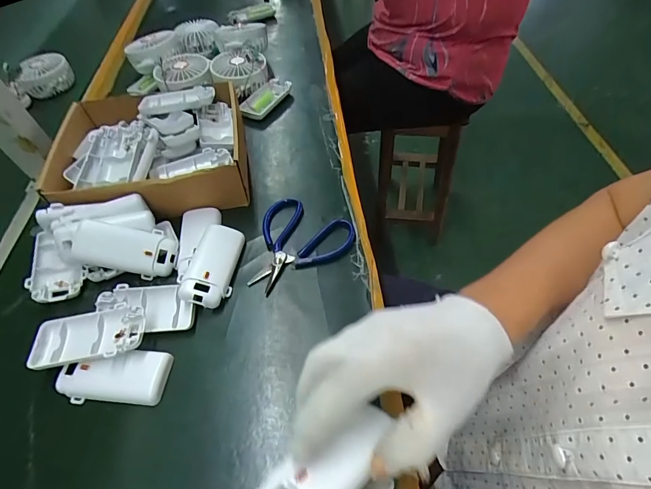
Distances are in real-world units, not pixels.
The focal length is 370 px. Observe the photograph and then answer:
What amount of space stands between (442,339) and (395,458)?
0.07 metres

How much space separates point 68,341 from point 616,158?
1.87 metres

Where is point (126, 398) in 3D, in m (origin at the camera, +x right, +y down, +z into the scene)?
(-0.170, 0.132, 0.320)

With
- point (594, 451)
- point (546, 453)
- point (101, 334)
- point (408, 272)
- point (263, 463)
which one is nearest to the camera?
point (594, 451)

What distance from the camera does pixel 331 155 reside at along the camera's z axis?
0.50 m

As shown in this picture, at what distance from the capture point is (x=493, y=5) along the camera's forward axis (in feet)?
2.23

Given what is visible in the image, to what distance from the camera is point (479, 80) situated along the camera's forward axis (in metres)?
0.77

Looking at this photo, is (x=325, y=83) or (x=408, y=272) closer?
(x=325, y=83)

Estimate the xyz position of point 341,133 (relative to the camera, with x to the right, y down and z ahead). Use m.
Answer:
(0.022, -0.154, 0.519)

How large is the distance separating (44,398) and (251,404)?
0.18 m

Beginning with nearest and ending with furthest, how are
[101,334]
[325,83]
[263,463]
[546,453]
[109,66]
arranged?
[546,453]
[263,463]
[101,334]
[325,83]
[109,66]

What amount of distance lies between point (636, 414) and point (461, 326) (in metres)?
0.09

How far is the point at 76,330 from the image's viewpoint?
0.34 m

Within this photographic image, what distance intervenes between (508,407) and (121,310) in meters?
0.34

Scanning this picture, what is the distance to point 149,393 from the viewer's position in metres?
0.32

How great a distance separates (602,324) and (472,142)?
5.078 feet

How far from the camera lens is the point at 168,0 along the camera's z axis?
88.0 centimetres

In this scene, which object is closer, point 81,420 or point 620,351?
point 620,351

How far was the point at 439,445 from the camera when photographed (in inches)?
8.69

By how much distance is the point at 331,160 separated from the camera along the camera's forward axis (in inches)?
19.46

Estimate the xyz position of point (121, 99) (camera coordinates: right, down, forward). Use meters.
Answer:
(-0.269, -0.190, 0.492)

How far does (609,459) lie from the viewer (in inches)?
7.27

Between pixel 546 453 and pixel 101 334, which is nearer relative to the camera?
pixel 546 453
